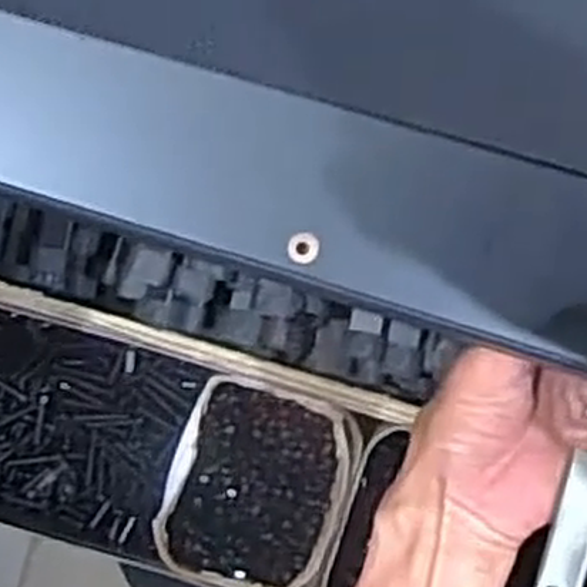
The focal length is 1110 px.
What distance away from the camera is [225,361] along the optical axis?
2.127ft

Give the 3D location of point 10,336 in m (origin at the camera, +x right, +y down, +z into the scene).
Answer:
(-0.176, 0.027, 0.675)

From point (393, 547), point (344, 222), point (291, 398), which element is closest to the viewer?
point (344, 222)

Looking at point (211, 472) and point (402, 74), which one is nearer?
point (402, 74)

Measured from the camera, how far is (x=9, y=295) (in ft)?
2.124

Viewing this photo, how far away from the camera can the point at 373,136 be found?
0.429 m

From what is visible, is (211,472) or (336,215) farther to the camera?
(211,472)

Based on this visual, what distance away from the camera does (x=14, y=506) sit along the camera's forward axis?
2.173 ft

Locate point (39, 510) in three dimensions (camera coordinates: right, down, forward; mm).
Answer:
(-156, 134, 663)

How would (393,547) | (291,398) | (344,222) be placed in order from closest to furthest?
1. (344,222)
2. (393,547)
3. (291,398)

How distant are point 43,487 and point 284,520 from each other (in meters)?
0.150

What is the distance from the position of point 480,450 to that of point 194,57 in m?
0.201

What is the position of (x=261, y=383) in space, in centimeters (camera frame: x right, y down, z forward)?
(-1.9, 5.3, 65.2)

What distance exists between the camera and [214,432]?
2.196 feet

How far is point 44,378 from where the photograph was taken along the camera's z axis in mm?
675

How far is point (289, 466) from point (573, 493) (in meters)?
0.226

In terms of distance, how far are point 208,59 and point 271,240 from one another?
0.233ft

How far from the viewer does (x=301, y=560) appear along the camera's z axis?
0.656 meters

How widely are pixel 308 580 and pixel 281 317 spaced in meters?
0.163

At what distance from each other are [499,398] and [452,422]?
0.023 meters

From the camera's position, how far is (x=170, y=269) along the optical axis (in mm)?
609

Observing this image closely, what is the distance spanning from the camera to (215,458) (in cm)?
67.1
